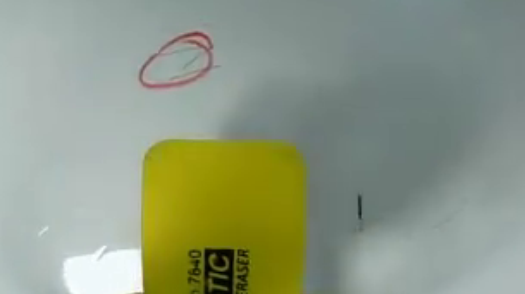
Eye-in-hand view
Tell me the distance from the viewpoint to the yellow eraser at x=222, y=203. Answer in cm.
Around 10 cm.
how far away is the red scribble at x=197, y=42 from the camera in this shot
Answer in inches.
Roughly 7 in from the viewpoint.
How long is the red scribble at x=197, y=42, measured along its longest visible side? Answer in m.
Maybe 0.04 m.
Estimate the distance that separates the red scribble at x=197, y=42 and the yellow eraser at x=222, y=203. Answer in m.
Roughly 0.10 m.
